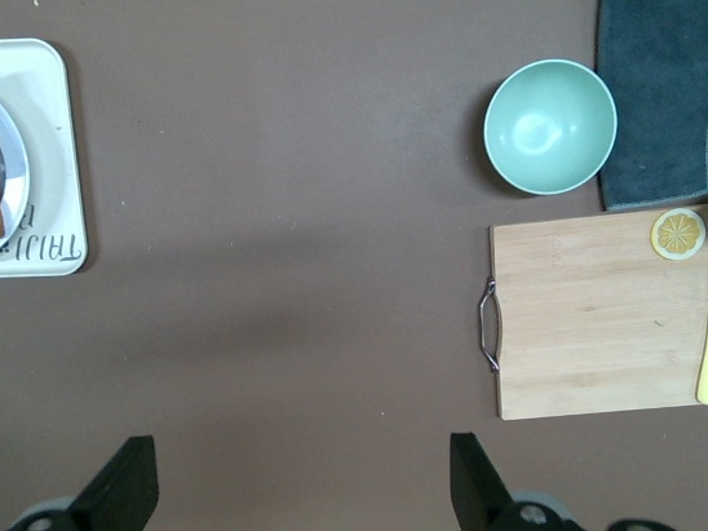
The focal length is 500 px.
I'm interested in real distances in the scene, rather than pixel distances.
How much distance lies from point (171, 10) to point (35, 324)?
15.94 inches

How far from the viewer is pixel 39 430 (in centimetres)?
62.0

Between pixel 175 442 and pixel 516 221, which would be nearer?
pixel 516 221

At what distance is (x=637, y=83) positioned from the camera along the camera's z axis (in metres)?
0.545

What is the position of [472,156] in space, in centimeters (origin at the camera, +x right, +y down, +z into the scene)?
(13.2, -12.1, 56.2)

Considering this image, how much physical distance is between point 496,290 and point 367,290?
14.8cm

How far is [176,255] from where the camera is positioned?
58.2 centimetres

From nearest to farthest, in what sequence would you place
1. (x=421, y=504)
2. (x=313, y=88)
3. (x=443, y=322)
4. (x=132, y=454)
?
(x=132, y=454) < (x=313, y=88) < (x=443, y=322) < (x=421, y=504)

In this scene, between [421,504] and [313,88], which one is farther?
[421,504]

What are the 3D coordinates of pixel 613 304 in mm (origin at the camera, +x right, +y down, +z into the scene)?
(297, 44, 581)

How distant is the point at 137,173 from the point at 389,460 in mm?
460

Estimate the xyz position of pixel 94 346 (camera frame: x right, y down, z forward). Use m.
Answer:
(-0.318, 0.100, 0.601)

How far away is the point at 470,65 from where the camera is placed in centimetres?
54.5

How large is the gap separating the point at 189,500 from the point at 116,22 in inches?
22.94

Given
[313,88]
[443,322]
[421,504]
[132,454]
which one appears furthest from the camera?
[421,504]

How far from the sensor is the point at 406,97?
551 mm

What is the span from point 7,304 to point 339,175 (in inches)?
17.08

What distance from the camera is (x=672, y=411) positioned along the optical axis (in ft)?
2.006

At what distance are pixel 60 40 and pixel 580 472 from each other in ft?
2.617

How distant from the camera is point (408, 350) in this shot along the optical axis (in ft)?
1.974

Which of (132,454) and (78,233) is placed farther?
(78,233)

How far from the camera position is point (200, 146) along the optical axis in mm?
560

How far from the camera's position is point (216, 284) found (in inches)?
23.15
